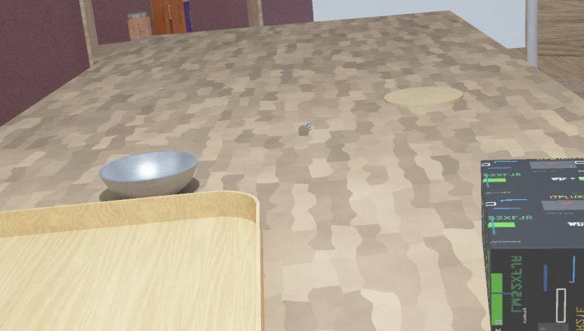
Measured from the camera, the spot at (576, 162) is 21 inches away.
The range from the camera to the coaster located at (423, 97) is 40 inches.
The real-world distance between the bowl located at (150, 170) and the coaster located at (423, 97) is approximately 16 inches.
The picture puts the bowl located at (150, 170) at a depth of 30 inches.
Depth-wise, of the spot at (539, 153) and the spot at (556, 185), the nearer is the spot at (556, 185).
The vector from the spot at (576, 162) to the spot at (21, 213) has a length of 17 inches.
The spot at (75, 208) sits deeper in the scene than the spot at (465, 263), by 4 inches.
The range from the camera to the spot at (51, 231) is 26 inches.
